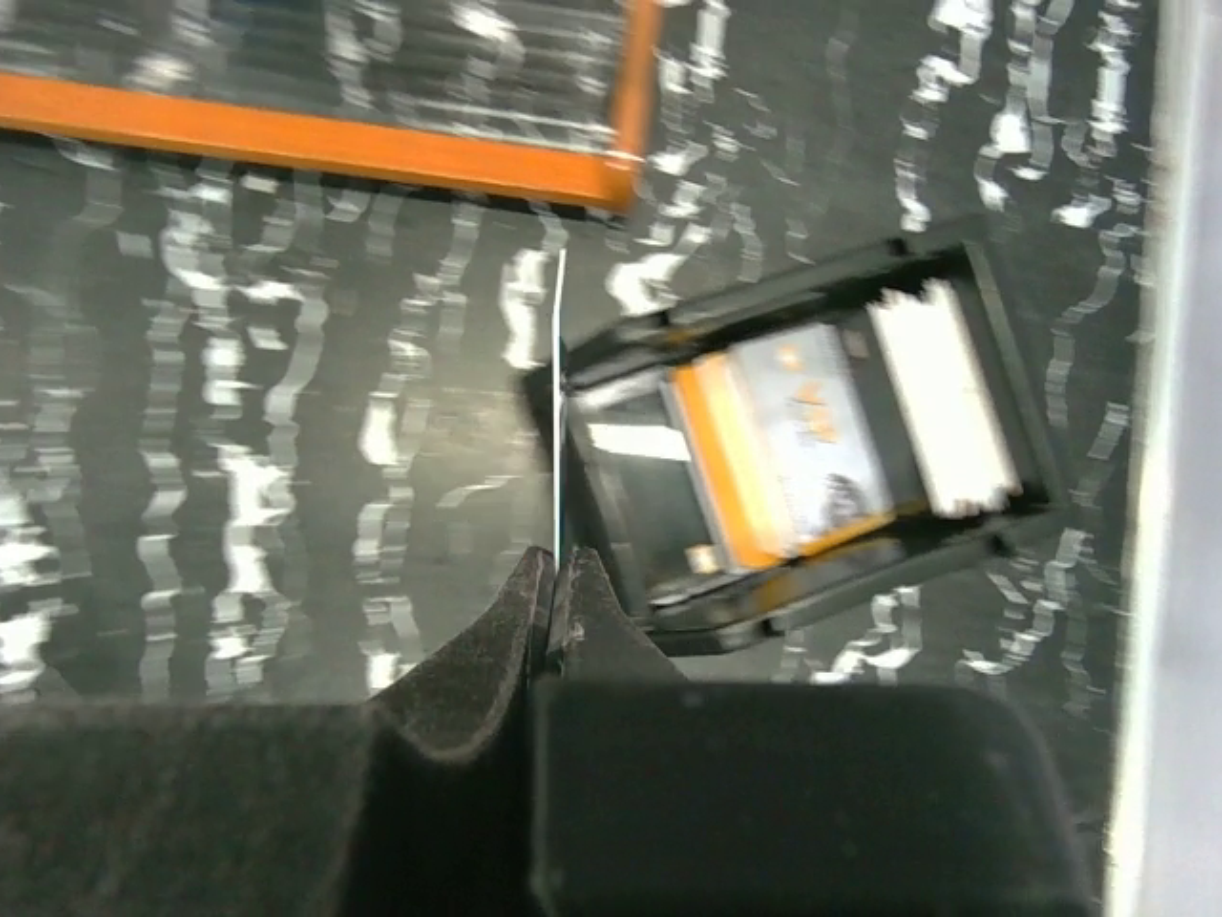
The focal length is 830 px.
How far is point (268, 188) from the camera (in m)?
0.358
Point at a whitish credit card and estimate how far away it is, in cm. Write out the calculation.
Location: (793, 362)
Opposite edges: (769, 446), (862, 417)
Size in the image = √((862 - 769)² + (446 - 417)²) = 97 px
Actual size ≈ 4.1 cm
Distance = focal length · actual size / size in the image = 830 · 4.1 / 97 = 35.1 cm
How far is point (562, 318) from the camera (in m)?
0.364
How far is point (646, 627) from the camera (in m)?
0.324
